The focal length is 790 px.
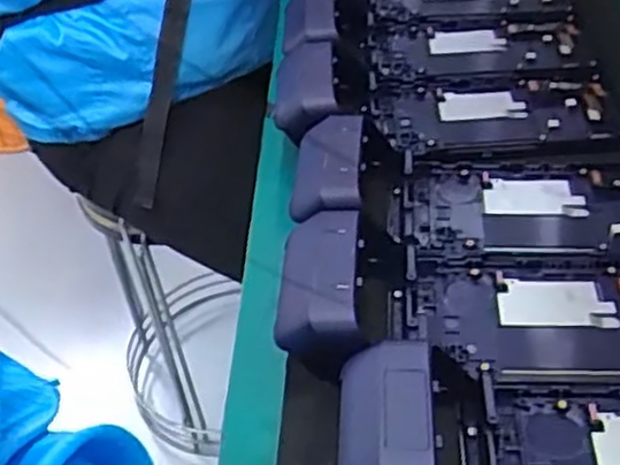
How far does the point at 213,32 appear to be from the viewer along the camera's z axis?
0.813 m

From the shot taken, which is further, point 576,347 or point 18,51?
point 18,51

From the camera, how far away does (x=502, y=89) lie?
534 mm

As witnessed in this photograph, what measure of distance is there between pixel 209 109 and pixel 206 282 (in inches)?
25.34

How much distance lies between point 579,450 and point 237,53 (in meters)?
0.607

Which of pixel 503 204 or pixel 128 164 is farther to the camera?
pixel 128 164

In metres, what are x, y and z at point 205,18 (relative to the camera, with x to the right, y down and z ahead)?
(-0.107, -0.217, 0.806)

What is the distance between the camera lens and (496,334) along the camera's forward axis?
0.384m

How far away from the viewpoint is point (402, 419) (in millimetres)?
300

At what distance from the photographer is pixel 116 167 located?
0.818 meters

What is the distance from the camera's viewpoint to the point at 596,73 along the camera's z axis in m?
0.536

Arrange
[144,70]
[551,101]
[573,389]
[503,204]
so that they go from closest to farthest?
[573,389] → [503,204] → [551,101] → [144,70]

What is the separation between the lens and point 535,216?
17.38 inches

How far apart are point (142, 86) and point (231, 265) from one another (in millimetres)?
208

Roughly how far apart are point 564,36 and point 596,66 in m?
0.050

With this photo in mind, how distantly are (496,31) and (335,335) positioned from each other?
34.3cm

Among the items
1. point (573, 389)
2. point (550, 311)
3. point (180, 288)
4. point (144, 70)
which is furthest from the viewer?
point (180, 288)

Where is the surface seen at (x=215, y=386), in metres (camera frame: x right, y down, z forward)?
(-0.177, 0.288, 1.483)

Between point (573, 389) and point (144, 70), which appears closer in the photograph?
point (573, 389)

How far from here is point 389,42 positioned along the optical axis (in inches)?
22.94

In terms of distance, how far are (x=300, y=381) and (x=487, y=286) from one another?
0.110 m

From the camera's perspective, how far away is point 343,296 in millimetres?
352

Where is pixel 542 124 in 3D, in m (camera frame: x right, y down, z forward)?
(0.150, -0.069, 0.505)
